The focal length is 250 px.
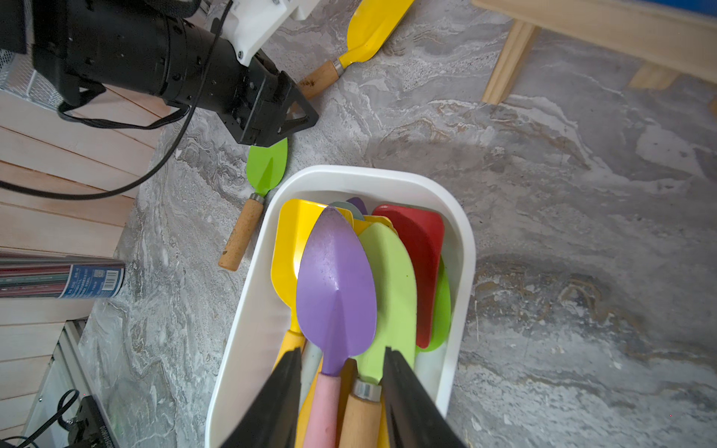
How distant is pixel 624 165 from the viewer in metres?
0.162

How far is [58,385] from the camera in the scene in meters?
0.482

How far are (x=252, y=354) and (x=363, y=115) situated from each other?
0.243 meters

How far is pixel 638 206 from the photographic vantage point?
0.508ft

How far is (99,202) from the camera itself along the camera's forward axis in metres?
0.526

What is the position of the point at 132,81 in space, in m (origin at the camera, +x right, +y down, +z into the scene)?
(-0.145, -0.089, 0.171)

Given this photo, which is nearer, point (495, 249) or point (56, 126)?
point (495, 249)

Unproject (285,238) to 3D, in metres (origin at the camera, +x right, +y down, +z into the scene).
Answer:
(-0.048, 0.014, 0.207)

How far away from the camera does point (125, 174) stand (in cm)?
54.6

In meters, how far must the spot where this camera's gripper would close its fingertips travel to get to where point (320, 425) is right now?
0.086

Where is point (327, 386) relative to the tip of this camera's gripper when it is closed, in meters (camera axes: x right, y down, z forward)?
(-0.011, 0.045, 0.061)

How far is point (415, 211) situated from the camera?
19.0 centimetres

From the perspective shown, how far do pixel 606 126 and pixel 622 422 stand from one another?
0.170 m

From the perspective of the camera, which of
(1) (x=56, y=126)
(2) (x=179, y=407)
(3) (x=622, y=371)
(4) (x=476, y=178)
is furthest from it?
(1) (x=56, y=126)

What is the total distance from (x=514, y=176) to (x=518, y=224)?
35 millimetres

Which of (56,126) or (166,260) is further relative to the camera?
(56,126)

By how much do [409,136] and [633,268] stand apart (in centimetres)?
17.6

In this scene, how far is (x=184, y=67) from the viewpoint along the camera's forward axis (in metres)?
0.181

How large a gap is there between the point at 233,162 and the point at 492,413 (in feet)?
1.263

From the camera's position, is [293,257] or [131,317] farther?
[131,317]

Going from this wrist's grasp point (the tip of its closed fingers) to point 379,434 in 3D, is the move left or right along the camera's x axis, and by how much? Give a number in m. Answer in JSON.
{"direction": "right", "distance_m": 0.021}

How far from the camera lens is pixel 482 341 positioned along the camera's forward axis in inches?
7.05

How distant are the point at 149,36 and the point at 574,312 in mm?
317

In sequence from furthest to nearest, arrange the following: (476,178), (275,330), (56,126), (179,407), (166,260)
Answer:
(56,126)
(166,260)
(179,407)
(275,330)
(476,178)

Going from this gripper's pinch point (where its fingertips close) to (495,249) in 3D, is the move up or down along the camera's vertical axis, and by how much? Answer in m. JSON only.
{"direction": "up", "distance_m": 0.031}

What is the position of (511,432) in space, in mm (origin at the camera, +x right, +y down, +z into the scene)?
(108, 127, 161)

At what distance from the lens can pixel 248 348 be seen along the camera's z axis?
0.212 meters
